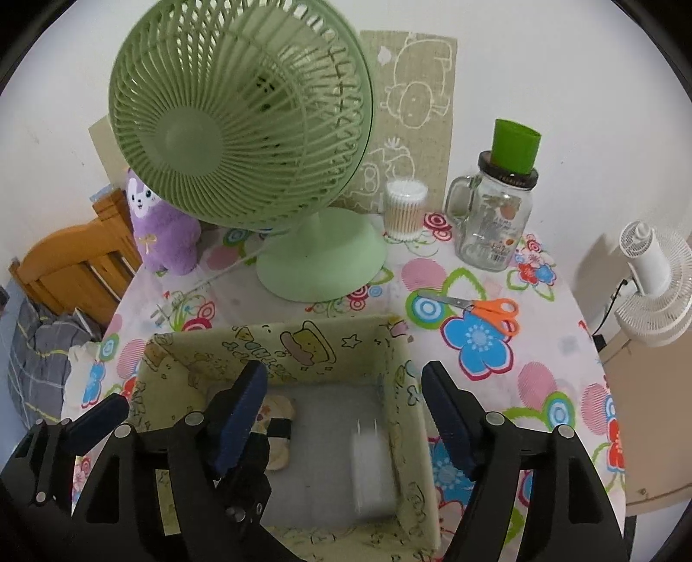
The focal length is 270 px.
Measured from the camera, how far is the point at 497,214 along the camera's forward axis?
25.2 centimetres

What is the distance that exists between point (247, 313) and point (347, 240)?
157mm

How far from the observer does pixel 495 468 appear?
5.1 cm

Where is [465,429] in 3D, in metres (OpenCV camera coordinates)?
(0.037, 0.041, 0.069)

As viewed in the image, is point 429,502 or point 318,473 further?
point 318,473

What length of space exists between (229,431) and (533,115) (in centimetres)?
50.1

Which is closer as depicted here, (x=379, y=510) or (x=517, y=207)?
(x=379, y=510)

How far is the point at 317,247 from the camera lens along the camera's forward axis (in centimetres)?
33.3

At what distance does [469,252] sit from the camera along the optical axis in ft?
1.02

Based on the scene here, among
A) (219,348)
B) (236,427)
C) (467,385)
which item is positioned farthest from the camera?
(467,385)

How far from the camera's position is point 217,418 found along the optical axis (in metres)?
0.07

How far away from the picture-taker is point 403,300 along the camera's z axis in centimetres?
30.2

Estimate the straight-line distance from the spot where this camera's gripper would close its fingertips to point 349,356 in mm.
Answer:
67

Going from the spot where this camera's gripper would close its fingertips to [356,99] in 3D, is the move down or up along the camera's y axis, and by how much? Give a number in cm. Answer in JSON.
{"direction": "up", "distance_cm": 14.8}

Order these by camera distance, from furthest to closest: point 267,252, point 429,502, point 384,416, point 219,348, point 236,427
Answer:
1. point 267,252
2. point 384,416
3. point 219,348
4. point 429,502
5. point 236,427

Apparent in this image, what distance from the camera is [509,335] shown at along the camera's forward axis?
257 mm

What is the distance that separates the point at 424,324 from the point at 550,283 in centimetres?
21.3

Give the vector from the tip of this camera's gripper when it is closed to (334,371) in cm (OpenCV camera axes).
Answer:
(-0.9, 2.5, 8.1)

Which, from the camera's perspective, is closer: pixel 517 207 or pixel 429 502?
pixel 429 502

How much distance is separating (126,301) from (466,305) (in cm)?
51.8

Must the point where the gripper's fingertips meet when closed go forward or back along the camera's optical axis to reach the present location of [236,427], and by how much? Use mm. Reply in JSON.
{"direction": "back", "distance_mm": 53}

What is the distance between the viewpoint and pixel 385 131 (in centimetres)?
32.0

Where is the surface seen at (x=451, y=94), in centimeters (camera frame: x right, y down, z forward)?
(14.8, -27.7, 26.5)

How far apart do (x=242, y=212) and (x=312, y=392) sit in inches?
6.45

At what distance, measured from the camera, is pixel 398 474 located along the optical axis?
0.14 m

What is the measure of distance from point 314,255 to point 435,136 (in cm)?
24.8

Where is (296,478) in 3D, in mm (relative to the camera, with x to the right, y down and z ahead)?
(-40, 153, 184)
